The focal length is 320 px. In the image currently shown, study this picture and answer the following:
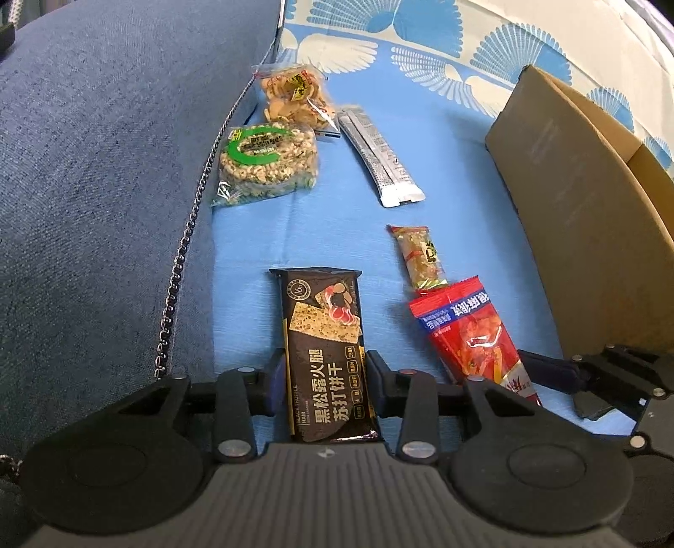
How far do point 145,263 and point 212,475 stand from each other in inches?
3.98

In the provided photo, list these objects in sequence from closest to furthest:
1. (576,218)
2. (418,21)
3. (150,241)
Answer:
(150,241) → (576,218) → (418,21)

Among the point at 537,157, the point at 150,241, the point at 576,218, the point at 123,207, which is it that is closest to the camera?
the point at 123,207

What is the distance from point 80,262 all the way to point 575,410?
30.4 cm

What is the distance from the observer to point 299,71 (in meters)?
0.257

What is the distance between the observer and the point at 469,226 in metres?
0.252

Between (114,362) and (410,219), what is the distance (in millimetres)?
226

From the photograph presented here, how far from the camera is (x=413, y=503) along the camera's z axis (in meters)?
0.044

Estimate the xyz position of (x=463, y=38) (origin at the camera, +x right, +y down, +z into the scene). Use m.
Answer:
(0.242, -0.435, 0.399)

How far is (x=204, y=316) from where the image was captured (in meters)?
0.168

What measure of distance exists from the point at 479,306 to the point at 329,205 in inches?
5.29

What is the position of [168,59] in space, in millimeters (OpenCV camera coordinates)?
(-82, -112, 114)

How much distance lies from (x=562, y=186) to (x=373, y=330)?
0.206 meters

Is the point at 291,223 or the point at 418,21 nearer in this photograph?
the point at 291,223

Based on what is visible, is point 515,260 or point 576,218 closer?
point 576,218

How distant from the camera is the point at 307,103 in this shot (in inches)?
10.35

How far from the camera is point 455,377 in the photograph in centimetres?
16.7

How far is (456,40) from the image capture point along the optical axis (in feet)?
1.326

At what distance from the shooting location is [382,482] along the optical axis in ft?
0.164

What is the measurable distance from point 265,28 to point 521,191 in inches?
13.75

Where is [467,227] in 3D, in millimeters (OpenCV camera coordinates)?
(120, -46, 251)

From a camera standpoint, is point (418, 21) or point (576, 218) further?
point (418, 21)

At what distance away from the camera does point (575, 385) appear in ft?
0.438
